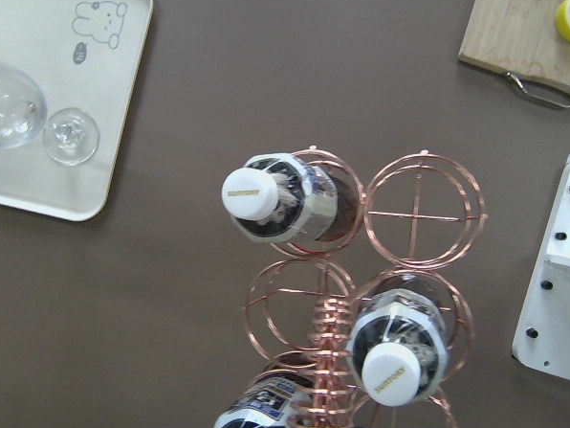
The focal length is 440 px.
What depth does the camera see pixel 111,386 at (m)?
0.549 metres

Taking depth into account, what's the distance between pixel 111,386 and pixel 482,396 (m)?
0.454 metres

Give the depth of pixel 91,404 relative to the camera. In m, please.
0.548 metres

What's the camera's distance to pixel 86,140 (m)?
0.556 metres

Can you estimate how far pixel 309,107 is from pixel 558,326 (m)?
0.397 metres

What is the depth value of pixel 558,326 (m)?
0.527 metres

